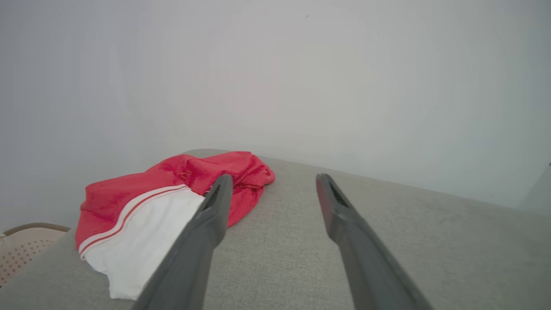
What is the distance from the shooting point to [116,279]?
8.69 inches

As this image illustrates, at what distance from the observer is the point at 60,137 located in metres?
0.60

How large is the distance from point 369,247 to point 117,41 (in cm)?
84.9

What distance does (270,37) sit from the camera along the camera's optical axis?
0.56 m

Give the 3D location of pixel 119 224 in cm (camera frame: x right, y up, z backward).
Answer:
(-19.8, -9.7, -26.4)

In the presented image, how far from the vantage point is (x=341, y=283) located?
240mm

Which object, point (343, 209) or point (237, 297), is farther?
point (237, 297)

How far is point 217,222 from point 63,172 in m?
0.84

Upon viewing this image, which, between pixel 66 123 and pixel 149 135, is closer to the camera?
pixel 66 123

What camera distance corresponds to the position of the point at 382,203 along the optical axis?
0.39m

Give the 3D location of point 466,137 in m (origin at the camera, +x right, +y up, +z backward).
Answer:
(0.550, 0.035, -0.584)

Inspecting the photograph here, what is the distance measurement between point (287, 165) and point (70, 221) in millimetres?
755

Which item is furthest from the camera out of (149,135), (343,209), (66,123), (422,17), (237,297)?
(149,135)

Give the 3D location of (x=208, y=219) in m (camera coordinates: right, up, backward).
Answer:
(-0.024, -0.026, -0.077)

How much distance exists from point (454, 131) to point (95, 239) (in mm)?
821

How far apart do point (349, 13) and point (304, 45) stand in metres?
0.13

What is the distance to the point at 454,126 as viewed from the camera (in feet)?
1.90

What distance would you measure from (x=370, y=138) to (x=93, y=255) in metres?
0.65

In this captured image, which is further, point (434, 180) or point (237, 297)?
point (434, 180)

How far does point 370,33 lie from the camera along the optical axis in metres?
0.52

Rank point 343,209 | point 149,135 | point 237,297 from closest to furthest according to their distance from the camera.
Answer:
1. point 343,209
2. point 237,297
3. point 149,135

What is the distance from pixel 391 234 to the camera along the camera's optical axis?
312mm

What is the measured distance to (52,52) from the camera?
53.0 cm
